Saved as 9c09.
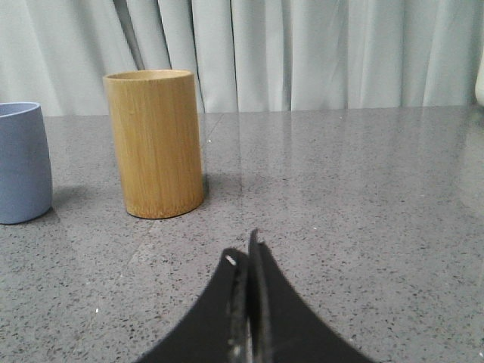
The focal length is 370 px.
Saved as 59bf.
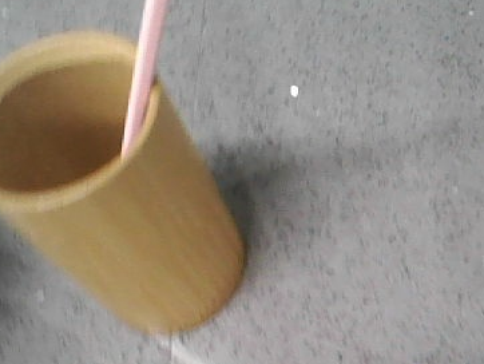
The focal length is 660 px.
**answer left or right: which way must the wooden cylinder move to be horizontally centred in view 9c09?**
right

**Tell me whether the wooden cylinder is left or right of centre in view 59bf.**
left

